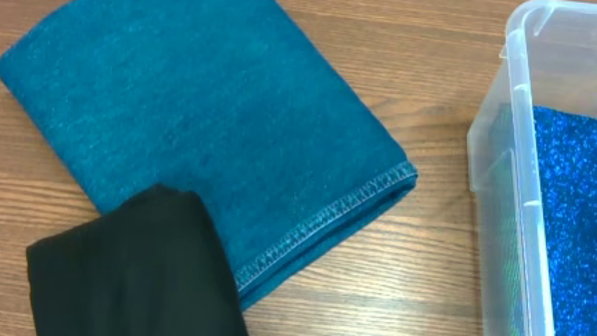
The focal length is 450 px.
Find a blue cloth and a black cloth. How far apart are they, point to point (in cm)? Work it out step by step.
Blue cloth: at (181, 93), depth ≈ 36.0 cm
Black cloth: at (134, 293), depth ≈ 29.3 cm
Difference in the image plane ≈ 15.2 cm
Depth difference = 36.0 − 29.3 = 6.7 cm
Total distance = √(difference in the image plane² + depth difference²) = √(15.2² + 6.7²) = 16.6 cm
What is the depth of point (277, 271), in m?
0.347
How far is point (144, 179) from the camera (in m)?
0.345
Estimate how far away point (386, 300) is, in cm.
37.7
